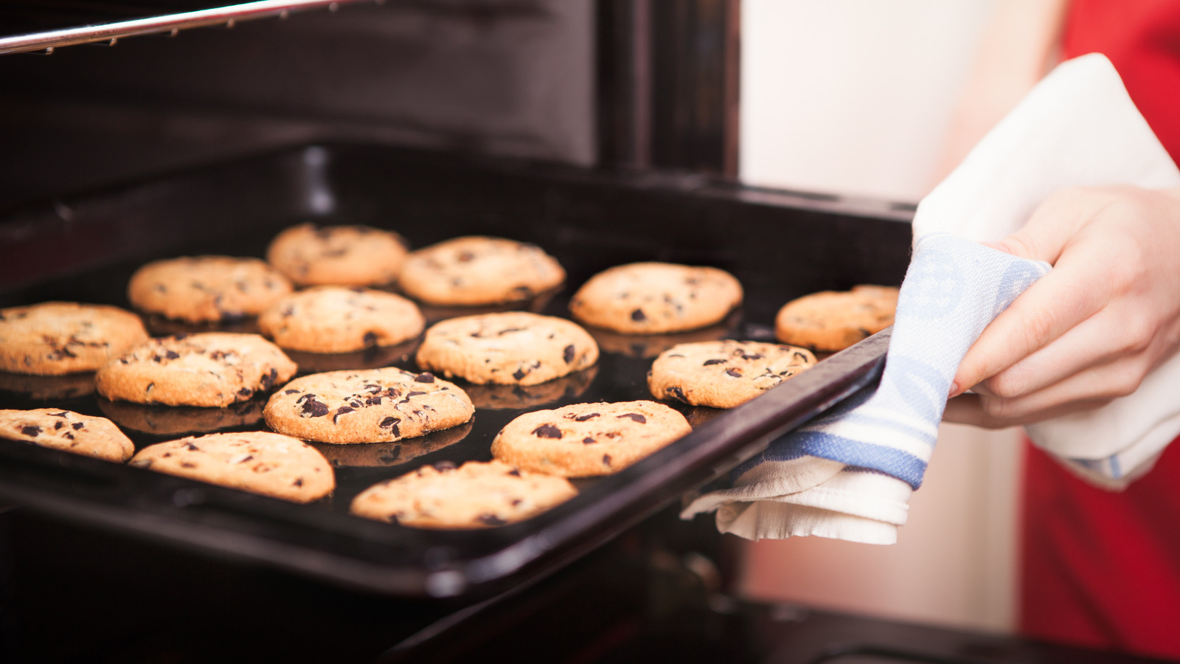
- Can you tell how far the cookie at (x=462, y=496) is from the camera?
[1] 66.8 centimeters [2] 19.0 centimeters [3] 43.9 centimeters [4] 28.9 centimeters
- 3
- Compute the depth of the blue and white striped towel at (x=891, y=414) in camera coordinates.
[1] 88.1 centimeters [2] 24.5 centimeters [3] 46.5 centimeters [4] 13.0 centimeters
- 3
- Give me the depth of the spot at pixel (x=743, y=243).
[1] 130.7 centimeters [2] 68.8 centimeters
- 2
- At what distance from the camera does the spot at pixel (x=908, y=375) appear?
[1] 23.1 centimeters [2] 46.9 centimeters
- 2
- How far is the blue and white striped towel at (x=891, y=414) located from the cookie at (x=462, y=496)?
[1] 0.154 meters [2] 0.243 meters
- 1
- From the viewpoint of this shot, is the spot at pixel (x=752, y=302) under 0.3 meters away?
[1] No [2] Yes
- 1
